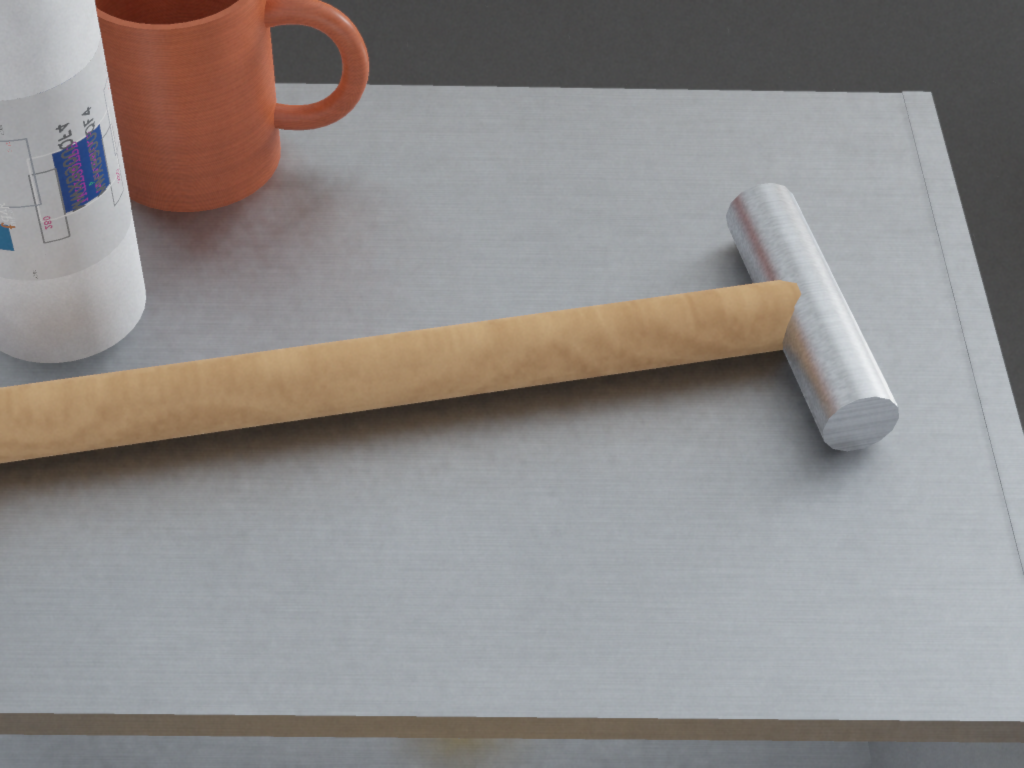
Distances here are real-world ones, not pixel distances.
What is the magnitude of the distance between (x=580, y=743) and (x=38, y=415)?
317 millimetres

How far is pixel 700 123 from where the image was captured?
2.374ft

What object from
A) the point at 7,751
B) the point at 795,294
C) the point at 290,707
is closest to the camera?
the point at 290,707

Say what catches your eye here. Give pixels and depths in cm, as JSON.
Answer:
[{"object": "hammer", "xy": [497, 357], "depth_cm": 60.0}]

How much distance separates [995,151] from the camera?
2.43 meters

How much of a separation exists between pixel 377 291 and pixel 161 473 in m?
0.11

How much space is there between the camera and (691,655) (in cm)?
54.5

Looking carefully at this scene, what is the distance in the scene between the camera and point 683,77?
253.0cm

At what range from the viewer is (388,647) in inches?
21.45

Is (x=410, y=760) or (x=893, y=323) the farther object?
(x=410, y=760)

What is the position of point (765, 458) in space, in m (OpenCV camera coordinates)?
(0.086, 0.025, 0.601)

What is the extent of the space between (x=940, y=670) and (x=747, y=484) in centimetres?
9.0

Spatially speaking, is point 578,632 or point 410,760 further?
point 410,760

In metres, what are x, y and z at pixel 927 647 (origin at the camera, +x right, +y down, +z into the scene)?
(0.129, 0.082, 0.549)

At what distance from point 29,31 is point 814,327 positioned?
274 mm

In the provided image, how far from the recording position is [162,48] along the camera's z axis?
0.62m

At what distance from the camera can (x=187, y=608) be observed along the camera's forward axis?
55.3 centimetres

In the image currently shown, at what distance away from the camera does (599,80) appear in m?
2.52
